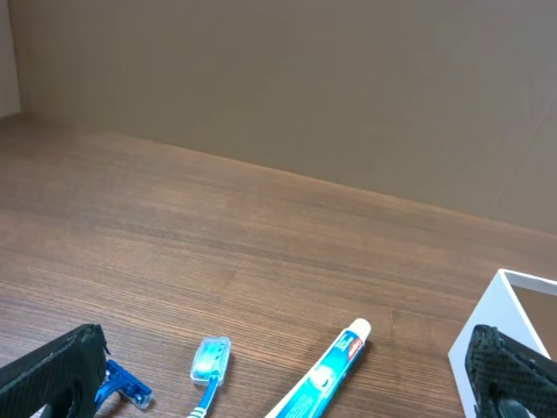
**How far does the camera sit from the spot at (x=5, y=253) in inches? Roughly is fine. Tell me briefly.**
The spot at (x=5, y=253) sits about 14 in away.

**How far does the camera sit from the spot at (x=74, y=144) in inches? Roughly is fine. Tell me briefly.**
The spot at (x=74, y=144) sits about 23 in away.

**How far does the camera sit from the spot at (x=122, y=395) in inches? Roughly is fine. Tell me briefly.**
The spot at (x=122, y=395) sits about 10 in away.

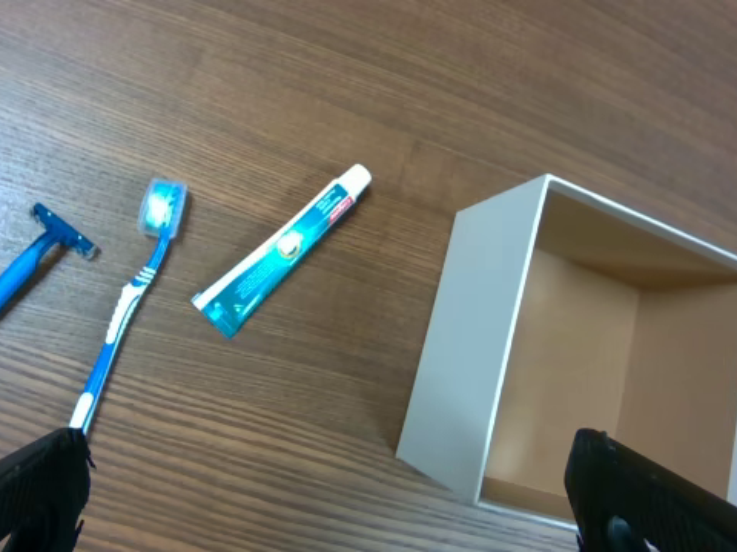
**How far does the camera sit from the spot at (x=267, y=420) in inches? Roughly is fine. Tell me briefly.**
The spot at (x=267, y=420) sits about 13 in away.

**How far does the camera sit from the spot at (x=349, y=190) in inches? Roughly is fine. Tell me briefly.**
The spot at (x=349, y=190) sits about 13 in away.

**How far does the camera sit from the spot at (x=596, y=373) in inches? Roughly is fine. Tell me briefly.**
The spot at (x=596, y=373) sits about 16 in away.

